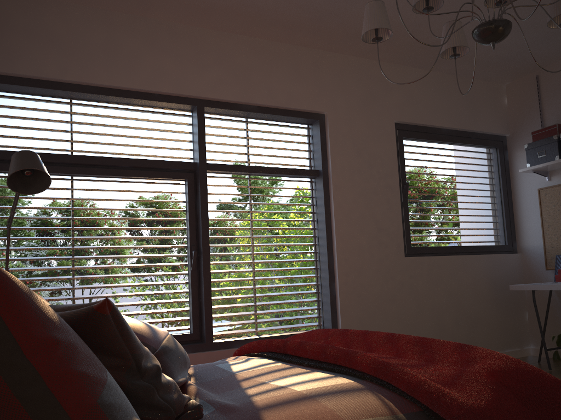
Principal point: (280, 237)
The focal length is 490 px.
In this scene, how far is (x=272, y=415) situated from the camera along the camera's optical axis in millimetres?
1322

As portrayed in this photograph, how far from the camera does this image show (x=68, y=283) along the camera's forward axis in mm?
3351

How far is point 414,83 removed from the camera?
472cm

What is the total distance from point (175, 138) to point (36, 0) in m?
1.28

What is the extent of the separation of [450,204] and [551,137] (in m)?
1.08

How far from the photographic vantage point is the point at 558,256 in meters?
4.71

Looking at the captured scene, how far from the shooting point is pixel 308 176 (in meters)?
4.25

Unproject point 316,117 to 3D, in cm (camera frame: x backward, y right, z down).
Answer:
(-424, 32, -105)

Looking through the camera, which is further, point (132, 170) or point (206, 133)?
point (206, 133)

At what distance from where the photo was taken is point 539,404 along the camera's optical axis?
1.41m

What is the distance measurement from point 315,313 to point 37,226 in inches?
89.2

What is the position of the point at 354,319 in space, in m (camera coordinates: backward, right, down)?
(-4.14, 0.63, 0.71)

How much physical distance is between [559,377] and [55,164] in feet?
13.9

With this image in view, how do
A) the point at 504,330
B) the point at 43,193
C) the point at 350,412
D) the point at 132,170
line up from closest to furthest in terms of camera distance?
the point at 350,412
the point at 43,193
the point at 132,170
the point at 504,330

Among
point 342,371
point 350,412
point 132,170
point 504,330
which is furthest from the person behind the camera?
point 504,330

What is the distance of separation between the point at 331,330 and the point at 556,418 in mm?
1297

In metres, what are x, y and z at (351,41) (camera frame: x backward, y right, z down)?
(-4.15, 0.61, -1.67)

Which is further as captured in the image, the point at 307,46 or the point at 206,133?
the point at 307,46

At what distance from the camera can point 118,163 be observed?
11.5 ft

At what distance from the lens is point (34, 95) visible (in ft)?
11.1

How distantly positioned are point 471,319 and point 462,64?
249 cm

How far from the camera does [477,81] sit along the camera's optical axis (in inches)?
201

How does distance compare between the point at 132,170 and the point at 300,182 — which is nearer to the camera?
the point at 132,170
